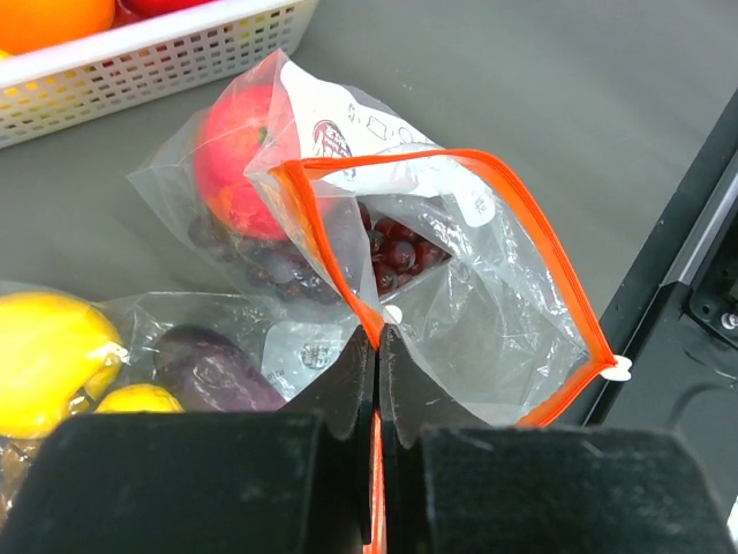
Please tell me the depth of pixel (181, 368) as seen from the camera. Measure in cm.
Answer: It's roughly 26.1 centimeters from the lens.
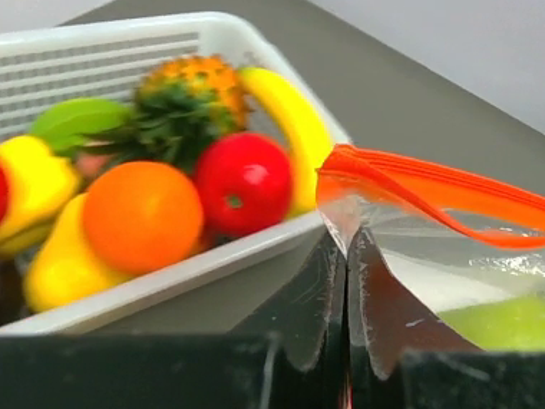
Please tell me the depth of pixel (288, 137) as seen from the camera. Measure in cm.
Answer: It's roughly 46.2 centimeters from the lens.
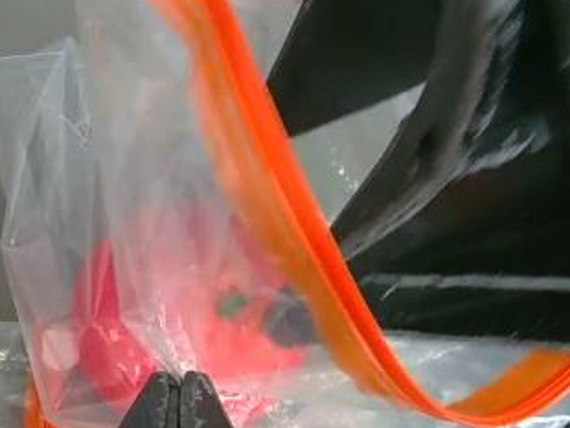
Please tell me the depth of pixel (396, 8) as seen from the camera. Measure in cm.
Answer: It's roughly 20.7 centimeters from the lens.
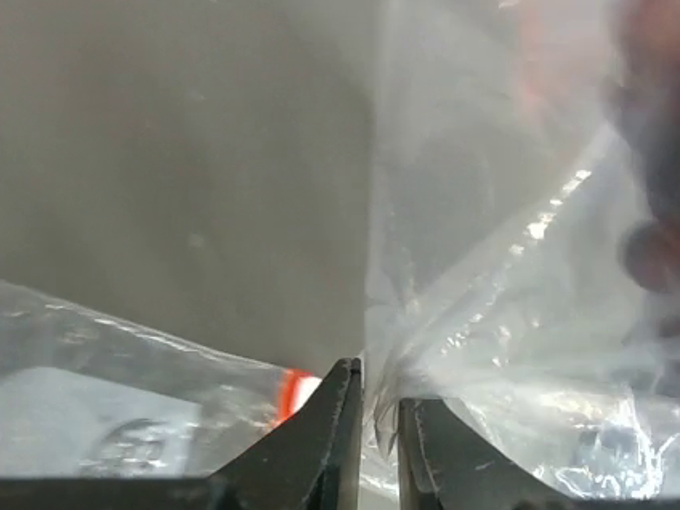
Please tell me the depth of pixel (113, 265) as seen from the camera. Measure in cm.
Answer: It's roughly 17.1 centimeters from the lens.
